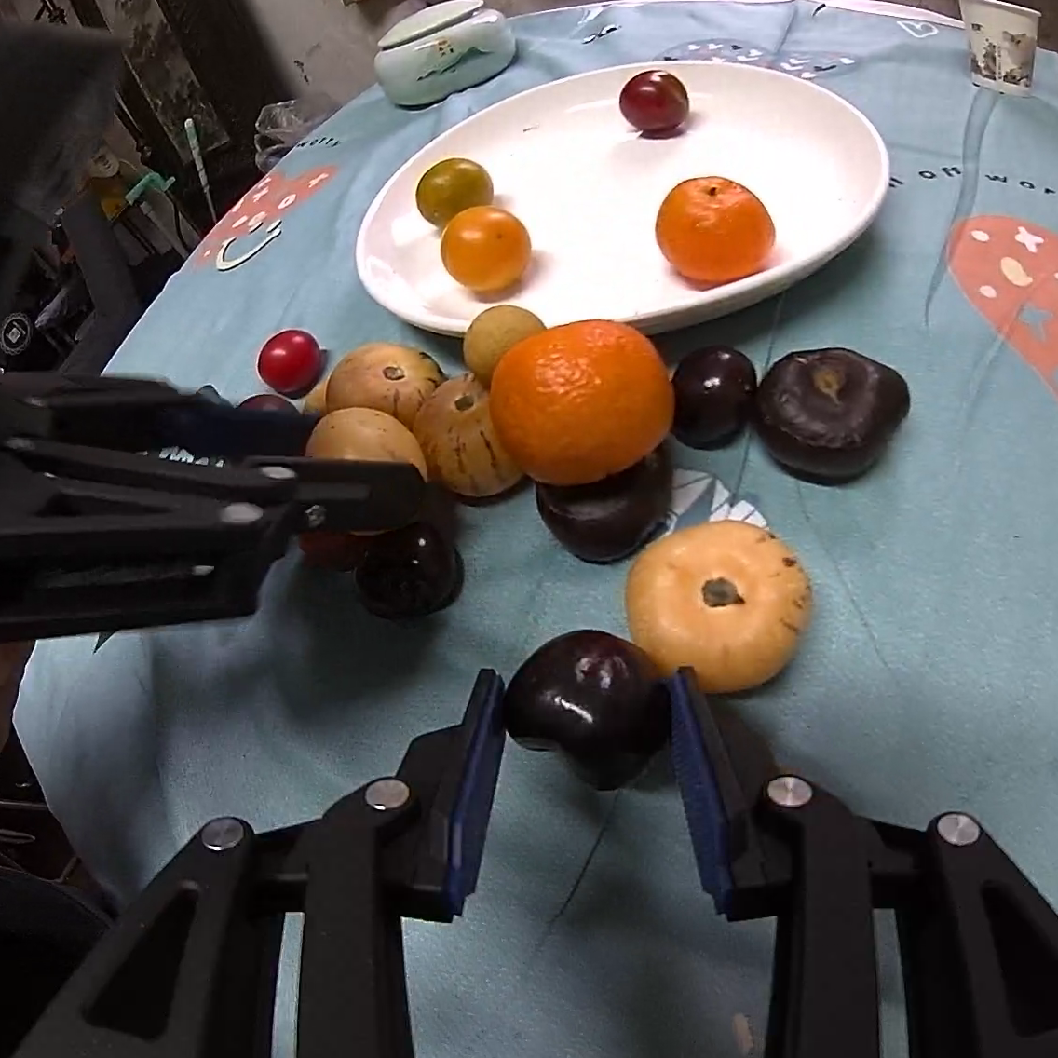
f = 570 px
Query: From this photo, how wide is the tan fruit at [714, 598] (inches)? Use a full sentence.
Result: The tan fruit at [714, 598] measures 1.8 inches across.
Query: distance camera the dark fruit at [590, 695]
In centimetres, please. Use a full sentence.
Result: In camera coordinates, the dark fruit at [590, 695] has a depth of 11.0 centimetres.
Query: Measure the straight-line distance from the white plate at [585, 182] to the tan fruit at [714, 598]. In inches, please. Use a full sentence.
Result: As the crow flies, the white plate at [585, 182] to the tan fruit at [714, 598] is 9.4 inches.
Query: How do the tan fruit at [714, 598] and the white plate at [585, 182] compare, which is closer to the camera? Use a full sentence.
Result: Between the tan fruit at [714, 598] and the white plate at [585, 182], the one more in the foreground is the tan fruit.
